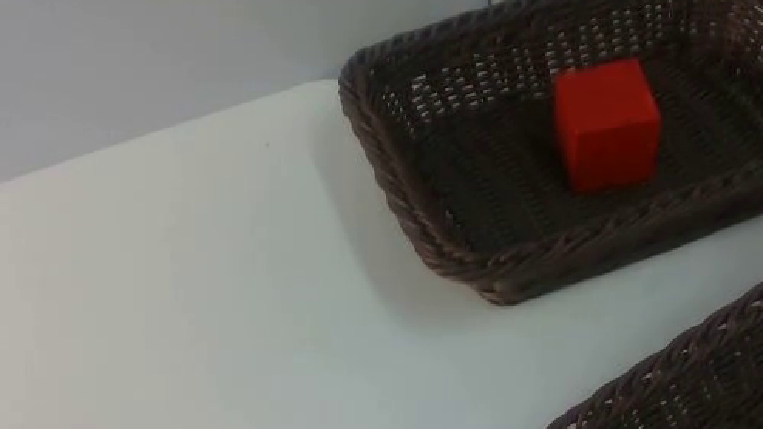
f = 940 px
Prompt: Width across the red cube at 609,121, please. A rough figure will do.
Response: roughly 6 centimeters

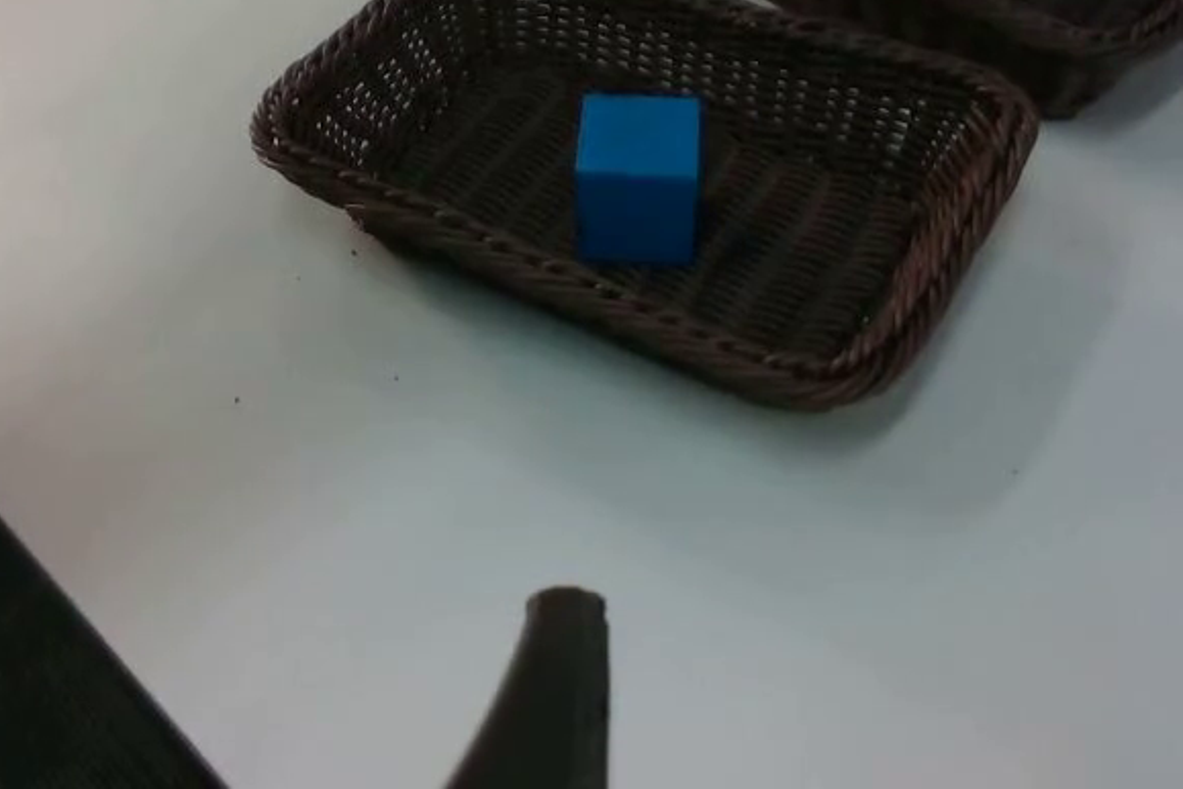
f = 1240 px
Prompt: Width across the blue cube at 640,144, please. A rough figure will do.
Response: roughly 5 centimeters

